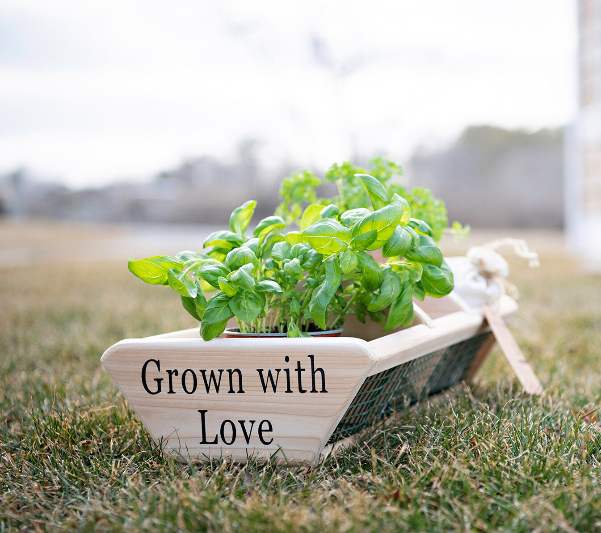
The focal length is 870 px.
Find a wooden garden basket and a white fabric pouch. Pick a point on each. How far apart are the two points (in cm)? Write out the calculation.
Wooden garden basket: at (297, 380), depth ≈ 80.5 cm
White fabric pouch: at (486, 271), depth ≈ 108.9 cm
Difference across the image ≈ 25.5 cm
Depth difference = 108.9 - 80.5 = 28.4 cm
Total distance = sqrt(difference across the image^2 + depth difference^2) = sqrt(25.5^2 + 28.4^2) = 38.2 cm
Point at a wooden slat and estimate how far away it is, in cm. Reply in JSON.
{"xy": [434, 336], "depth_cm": 92.0}
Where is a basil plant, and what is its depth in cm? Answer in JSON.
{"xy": [308, 268], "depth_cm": 84.9}
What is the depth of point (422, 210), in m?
1.039
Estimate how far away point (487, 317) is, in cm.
106.5
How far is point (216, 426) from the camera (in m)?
0.835
